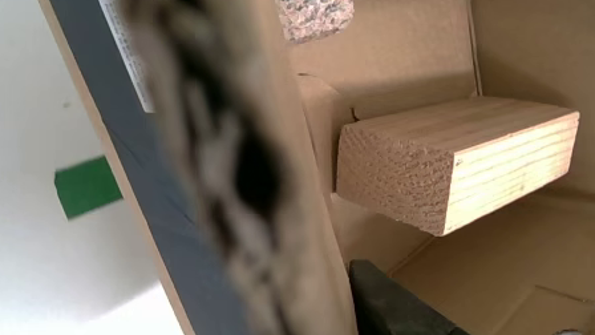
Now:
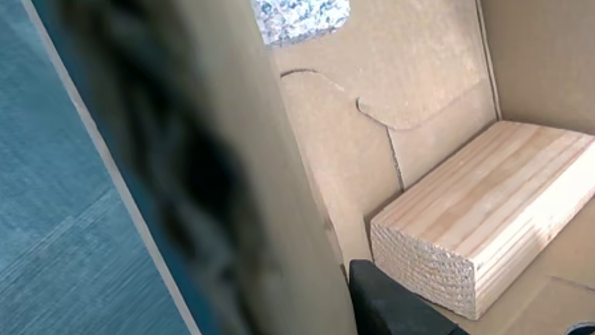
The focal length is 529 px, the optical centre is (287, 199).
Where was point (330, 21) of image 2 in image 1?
[334, 23]
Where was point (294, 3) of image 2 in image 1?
[300, 5]
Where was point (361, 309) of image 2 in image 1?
on the gripper
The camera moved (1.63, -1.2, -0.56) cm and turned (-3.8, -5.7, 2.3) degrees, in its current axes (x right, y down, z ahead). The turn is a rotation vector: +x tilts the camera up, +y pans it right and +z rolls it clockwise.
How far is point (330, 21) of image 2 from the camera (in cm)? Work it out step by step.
Same point in image 1: (334, 23)
Lens distortion: small
With the camera's turn undone = (334, 23) rotated by (3.8, 5.7, -2.3) degrees = (381, -23)
Disparity in x = 381 - 330 = 51 px
Pixels from centre = 381 - 287 = 94 px
Depth = (focal length * move right - pixels from centre * move ahead) / disparity = (529 * 1.63 - 94 * (-0.56)) / 51 = (862.27 - (-52.64)) / 51 = 914.91 / 51 = 17.9 cm
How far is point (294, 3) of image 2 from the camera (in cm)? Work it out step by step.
Same point in image 1: (300, 5)
Lens distortion: small
With the camera's turn undone = (300, 5) rotated by (3.8, 5.7, -2.3) degrees = (345, -39)
Disparity in x = 345 - 294 = 51 px
Pixels from centre = 345 - 287 = 58 px
Depth = (focal length * move right - pixels from centre * move ahead) / disparity = (529 * 1.63 - 58 * (-0.56)) / 51 = (862.27 - (-32.48)) / 51 = 894.75 / 51 = 17.5 cm
